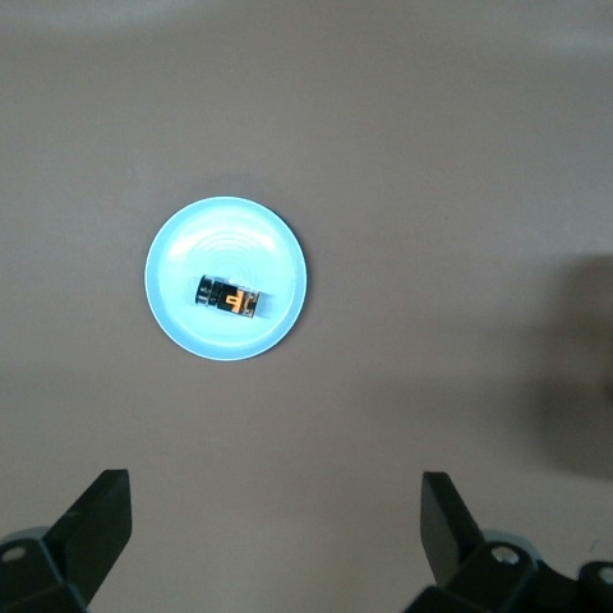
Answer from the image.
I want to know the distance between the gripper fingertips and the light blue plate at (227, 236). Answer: The light blue plate at (227, 236) is 437 mm away.
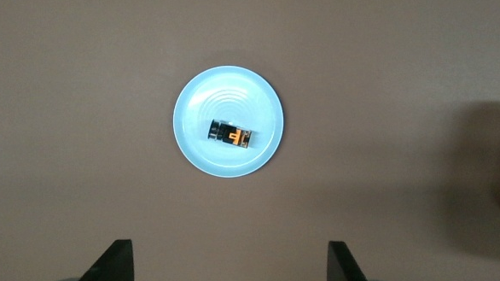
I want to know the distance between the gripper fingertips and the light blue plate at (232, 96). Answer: The light blue plate at (232, 96) is 416 mm away.
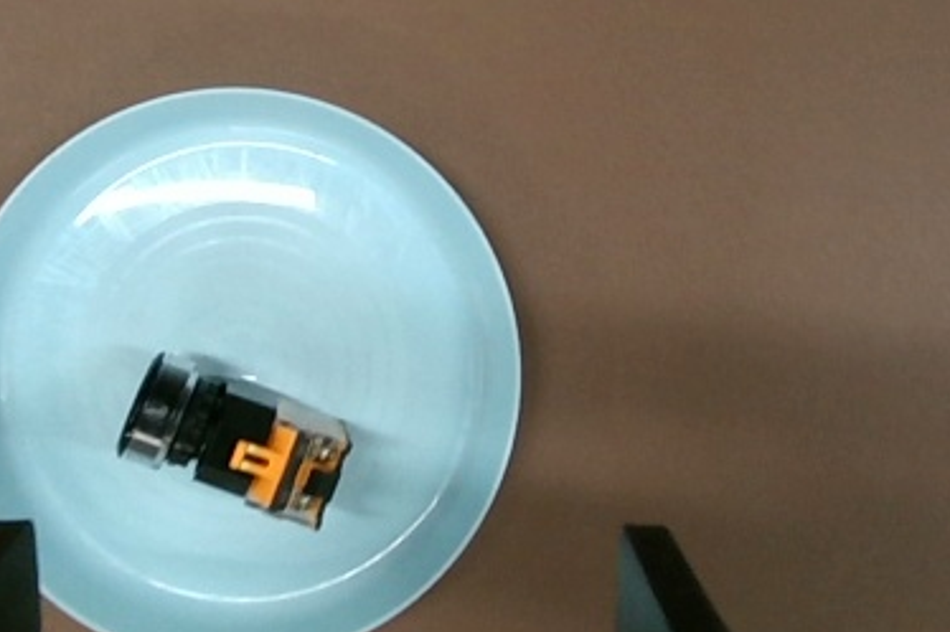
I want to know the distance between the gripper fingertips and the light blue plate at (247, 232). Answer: The light blue plate at (247, 232) is 180 mm away.
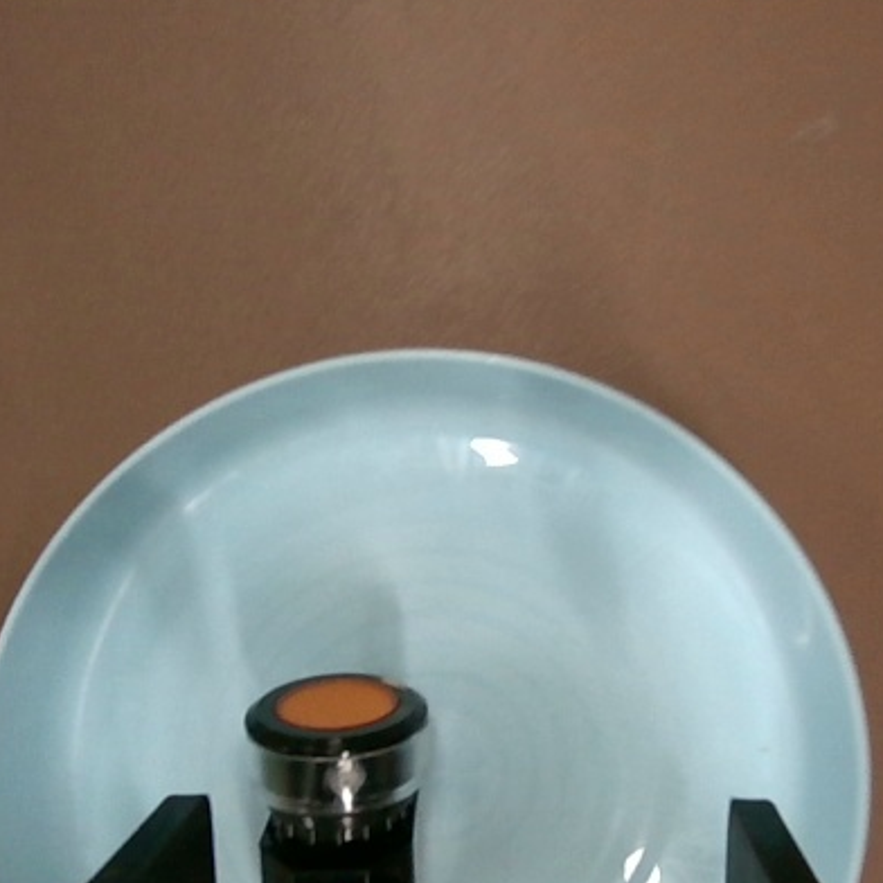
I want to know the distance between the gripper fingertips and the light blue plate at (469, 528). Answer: The light blue plate at (469, 528) is 66 mm away.
